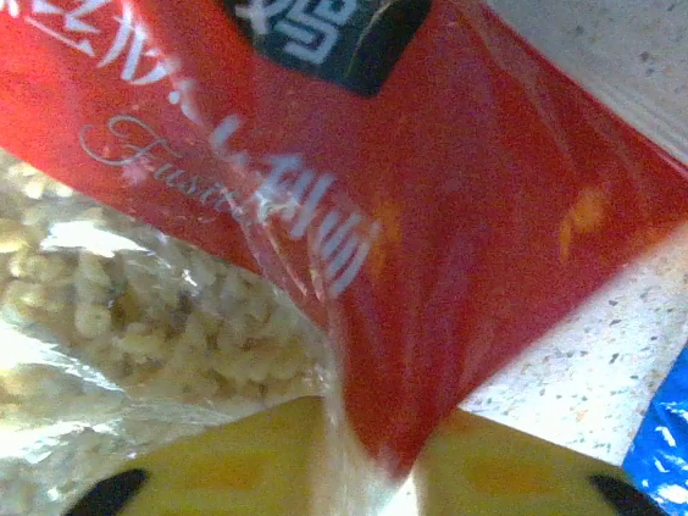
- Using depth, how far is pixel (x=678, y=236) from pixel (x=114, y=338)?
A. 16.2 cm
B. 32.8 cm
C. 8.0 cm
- A. 16.2 cm
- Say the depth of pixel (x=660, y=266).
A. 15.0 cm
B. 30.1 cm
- A. 15.0 cm
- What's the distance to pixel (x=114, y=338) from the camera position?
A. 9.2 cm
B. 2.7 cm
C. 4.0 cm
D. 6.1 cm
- A. 9.2 cm
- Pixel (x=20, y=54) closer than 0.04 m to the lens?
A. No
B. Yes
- A. No
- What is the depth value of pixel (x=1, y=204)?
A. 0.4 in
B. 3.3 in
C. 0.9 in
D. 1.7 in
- B. 3.3 in
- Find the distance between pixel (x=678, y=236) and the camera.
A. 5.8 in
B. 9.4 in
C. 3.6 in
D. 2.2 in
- A. 5.8 in
